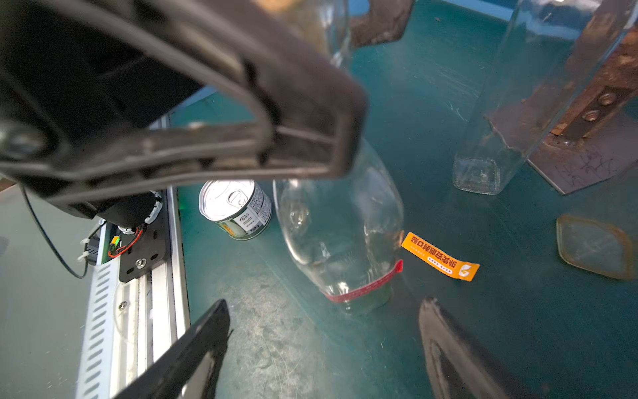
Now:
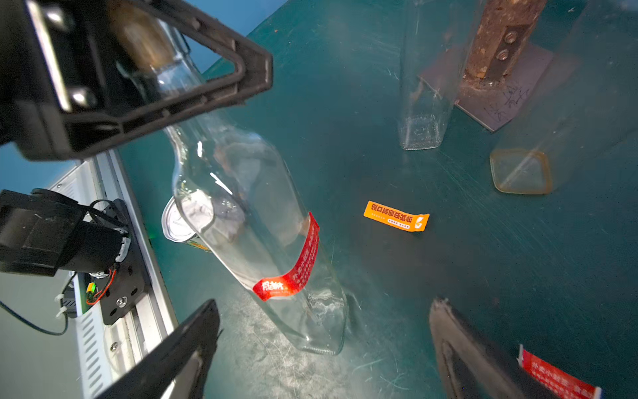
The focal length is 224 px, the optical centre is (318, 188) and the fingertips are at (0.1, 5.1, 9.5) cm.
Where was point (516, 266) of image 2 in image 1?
[577, 354]
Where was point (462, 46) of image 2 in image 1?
[556, 98]
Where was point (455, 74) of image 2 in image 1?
[538, 126]
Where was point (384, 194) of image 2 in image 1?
[427, 229]
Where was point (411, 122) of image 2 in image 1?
[471, 162]
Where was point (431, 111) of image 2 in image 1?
[493, 156]
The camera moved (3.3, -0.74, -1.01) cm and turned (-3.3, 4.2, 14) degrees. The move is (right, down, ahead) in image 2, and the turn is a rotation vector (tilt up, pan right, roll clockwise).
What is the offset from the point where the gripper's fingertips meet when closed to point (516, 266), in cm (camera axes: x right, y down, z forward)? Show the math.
Same point in image 1: (577, 354)
Lens distortion: small
Corrected for the turn = (577, 354) rotated by (3.3, -4.2, -14) degrees = (561, 266)
Shift in x = 561 − 516 = 45 px
Pixels from centre = 561 − 318 = 243 px
Depth = (focal length × move right − pixels from centre × move ahead) ÷ shift = (224 × 3.3 − 243 × (-1.01)) ÷ 45 = (739.2 − (-245.43)) ÷ 45 = 984.63 ÷ 45 = 21.9 cm
Right of the camera ≈ 19.4 cm
Down from the camera ≈ 7.2 cm
Offset = (right, down, depth) − fingertips = (19.4, 7.2, 21.9) − (0.1, 5.1, 9.5) = (19.3, 2.1, 12.4) cm
Between the fingers? no
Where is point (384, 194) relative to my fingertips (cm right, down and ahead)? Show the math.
Same point in image 1: (427, 229)
Lens distortion: small
Corrected for the turn = (427, 229) rotated by (3.3, -4.2, -14) degrees = (412, 190)
Shift in x = 412 − 384 = 28 px
Pixels from centre = 412 − 318 = 94 px
Depth = (focal length × move right − pixels from centre × move ahead) ÷ shift = (224 × 3.3 − 94 × (-1.01)) ÷ 28 = (739.2 − (-94.94)) ÷ 28 = 834.14 ÷ 28 = 29.8 cm
Right of the camera = (x − centre x) × depth ÷ focal length = (384 − 318) × 29.8 ÷ 224 = 8.8 cm
Down from the camera = (y − centre y) × depth ÷ focal length = (194 − 188) × 29.8 ÷ 224 = 0.8 cm
Offset = (right, down, depth) − fingertips = (8.8, 0.8, 29.8) − (0.1, 5.1, 9.5) = (8.7, -4.3, 20.3) cm
Between the fingers? no
